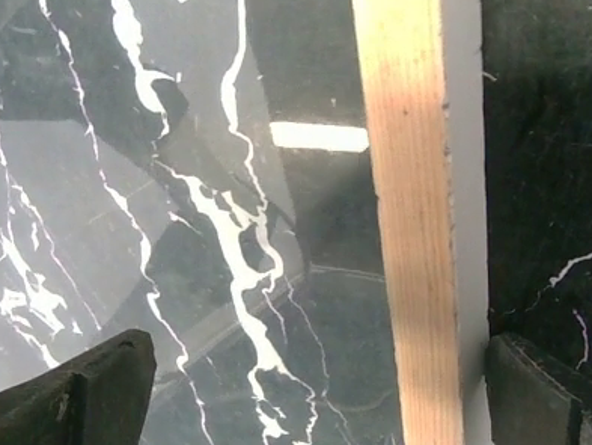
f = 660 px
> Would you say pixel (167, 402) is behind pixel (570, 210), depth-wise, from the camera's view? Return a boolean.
true
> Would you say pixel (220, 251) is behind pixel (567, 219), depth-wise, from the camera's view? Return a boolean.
true
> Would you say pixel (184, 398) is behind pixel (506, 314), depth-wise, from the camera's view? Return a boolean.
true
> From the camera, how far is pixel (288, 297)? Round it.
about 18 centimeters
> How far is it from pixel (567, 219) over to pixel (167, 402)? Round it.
about 16 centimeters
